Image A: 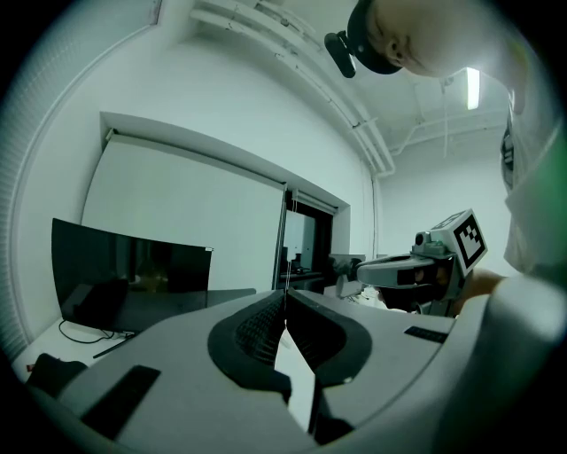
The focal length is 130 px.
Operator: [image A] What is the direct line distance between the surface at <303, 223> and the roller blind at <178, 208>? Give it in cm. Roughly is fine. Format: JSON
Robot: {"value_cm": 126}
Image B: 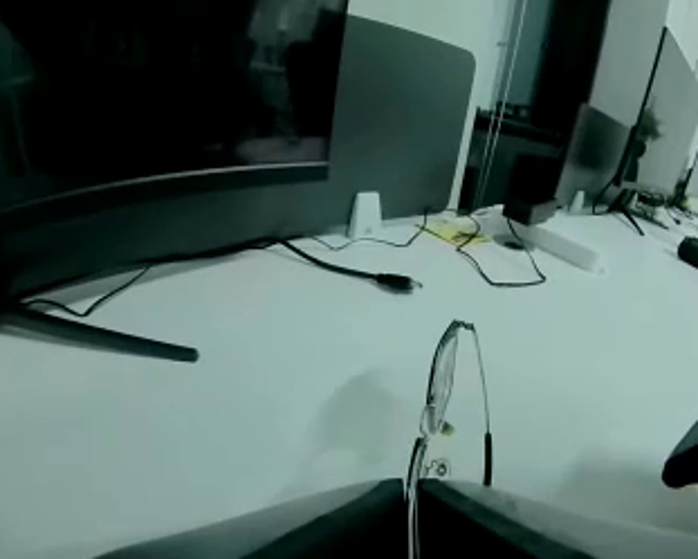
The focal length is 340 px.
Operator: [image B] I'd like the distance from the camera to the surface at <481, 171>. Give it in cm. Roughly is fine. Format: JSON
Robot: {"value_cm": 105}
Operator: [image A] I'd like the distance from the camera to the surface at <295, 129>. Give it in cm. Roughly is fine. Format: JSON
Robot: {"value_cm": 107}
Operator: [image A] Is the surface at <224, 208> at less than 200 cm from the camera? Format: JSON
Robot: {"value": true}
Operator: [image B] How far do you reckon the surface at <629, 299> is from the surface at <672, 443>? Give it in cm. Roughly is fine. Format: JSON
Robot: {"value_cm": 25}
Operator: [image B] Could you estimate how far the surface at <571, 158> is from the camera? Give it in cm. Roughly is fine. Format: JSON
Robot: {"value_cm": 67}
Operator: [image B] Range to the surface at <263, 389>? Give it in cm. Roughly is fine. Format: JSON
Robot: {"value_cm": 22}
